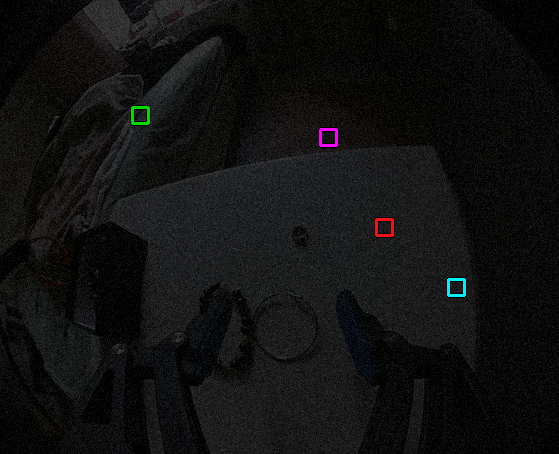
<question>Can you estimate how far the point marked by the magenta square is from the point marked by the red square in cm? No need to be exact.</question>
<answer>74</answer>
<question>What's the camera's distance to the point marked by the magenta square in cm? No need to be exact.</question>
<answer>77</answer>
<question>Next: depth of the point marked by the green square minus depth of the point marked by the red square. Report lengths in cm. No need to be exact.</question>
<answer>27</answer>
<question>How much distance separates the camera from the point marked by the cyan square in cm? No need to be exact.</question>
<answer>12</answer>
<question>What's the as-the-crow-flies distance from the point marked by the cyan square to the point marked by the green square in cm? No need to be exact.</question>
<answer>71</answer>
